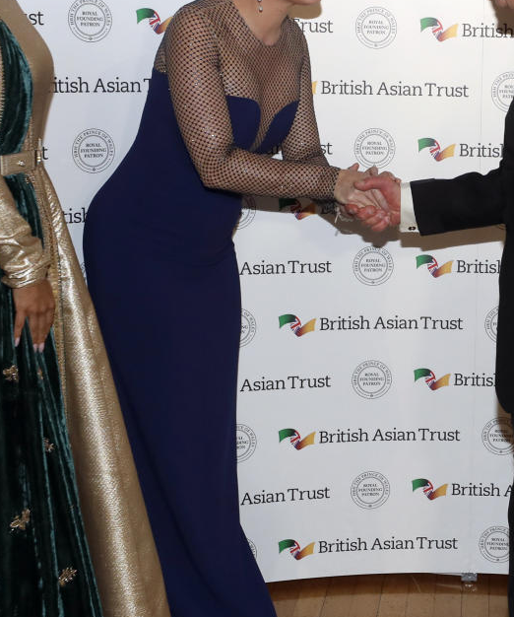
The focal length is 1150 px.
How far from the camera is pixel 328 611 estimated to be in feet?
12.0

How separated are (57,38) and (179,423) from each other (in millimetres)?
1153

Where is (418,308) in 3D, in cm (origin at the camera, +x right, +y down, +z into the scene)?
(53, 0, 373)

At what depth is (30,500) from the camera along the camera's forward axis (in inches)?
101

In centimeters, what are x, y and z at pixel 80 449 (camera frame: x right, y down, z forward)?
(-42, 33, 272)

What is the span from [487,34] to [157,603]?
6.46 feet

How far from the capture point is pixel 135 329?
3.10 metres

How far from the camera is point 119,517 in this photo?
9.03 ft

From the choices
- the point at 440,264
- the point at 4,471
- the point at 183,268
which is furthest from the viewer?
the point at 440,264

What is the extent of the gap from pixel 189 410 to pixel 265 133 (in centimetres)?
80

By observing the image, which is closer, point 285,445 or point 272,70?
point 272,70

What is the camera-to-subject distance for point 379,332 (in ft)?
12.3

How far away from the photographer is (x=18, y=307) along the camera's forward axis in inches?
98.5

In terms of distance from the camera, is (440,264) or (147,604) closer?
(147,604)

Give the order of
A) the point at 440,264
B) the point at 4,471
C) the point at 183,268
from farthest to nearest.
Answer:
1. the point at 440,264
2. the point at 183,268
3. the point at 4,471

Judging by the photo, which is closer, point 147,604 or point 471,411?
point 147,604

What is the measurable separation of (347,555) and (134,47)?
1.80 metres

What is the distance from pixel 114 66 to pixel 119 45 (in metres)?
0.06

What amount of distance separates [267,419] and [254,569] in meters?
0.52

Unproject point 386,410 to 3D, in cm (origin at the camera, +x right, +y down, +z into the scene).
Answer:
(43, 34, 380)

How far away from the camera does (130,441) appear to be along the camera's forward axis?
3.20m

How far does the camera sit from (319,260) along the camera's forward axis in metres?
3.68

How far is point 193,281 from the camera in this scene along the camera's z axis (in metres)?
3.13
